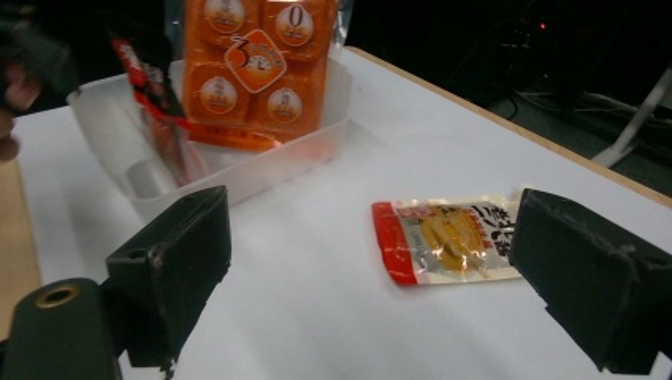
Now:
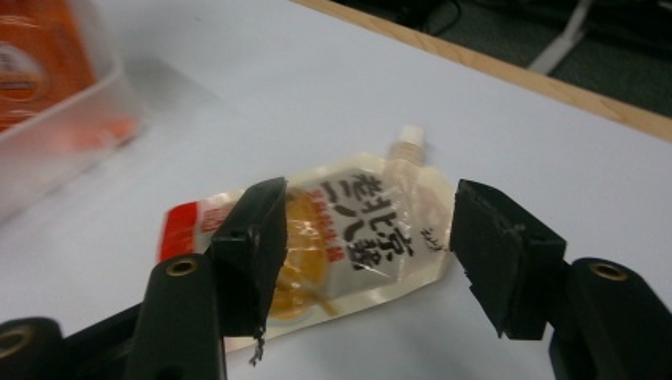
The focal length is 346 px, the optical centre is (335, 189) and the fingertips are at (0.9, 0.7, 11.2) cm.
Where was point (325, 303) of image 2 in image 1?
[481, 270]
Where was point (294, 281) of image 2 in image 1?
[463, 254]
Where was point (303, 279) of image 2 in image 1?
[469, 254]
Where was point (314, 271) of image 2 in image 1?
[476, 251]
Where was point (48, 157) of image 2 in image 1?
[298, 158]
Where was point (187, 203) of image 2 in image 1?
[384, 202]
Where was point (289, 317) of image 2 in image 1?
[459, 274]
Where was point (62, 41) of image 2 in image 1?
[316, 95]
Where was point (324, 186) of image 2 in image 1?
[473, 207]
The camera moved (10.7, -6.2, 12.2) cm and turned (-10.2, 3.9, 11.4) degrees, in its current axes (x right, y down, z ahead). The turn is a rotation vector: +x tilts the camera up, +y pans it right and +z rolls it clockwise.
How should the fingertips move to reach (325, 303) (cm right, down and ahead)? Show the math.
Match in image 1: (481, 270)
Lens distortion: small
Corrected for the turn = (481, 270) rotated by (10.2, -3.9, -11.4) degrees = (458, 180)
Disparity in x = 458 − 325 = 133 px
Pixels from centre = 458 − 335 = 123 px
Depth = (focal length × move right − pixels from centre × move ahead) / disparity = (346 × 10.7 − 123 × 12.2) / 133 = (3702.2 − 1500.6) / 133 = 2201.6 / 133 = 16.6 cm
Right of the camera = (x − centre x) × depth / focal length = (325 − 335) × 16.6 / 346 = -0.5 cm
Down from the camera = (y − centre y) × depth / focal length = (303 − 189) × 16.6 / 346 = 5.5 cm
Offset = (right, down, depth) − fingertips = (-0.5, 5.5, 16.6) − (0.9, 0.7, 11.2) = (-1.4, 4.8, 5.4) cm
Between the fingers? no
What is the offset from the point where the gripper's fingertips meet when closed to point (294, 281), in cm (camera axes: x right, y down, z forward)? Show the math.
Match in image 1: (463, 254)
Lens distortion: small
Corrected for the turn = (463, 254) rotated by (10.2, -3.9, -11.4) degrees = (440, 168)
Disparity in x = 440 − 294 = 146 px
Pixels from centre = 440 − 335 = 105 px
Depth = (focal length × move right − pixels from centre × move ahead) / disparity = (346 × 10.7 − 105 × 12.2) / 146 = (3702.2 − 1281) / 146 = 2421.2 / 146 = 16.6 cm
Right of the camera = (x − centre x) × depth / focal length = (294 − 335) × 16.6 / 346 = -2.0 cm
Down from the camera = (y − centre y) × depth / focal length = (281 − 189) × 16.6 / 346 = 4.4 cm
Offset = (right, down, depth) − fingertips = (-2.0, 4.4, 16.6) − (0.9, 0.7, 11.2) = (-2.9, 3.7, 5.4) cm
Between the fingers? no
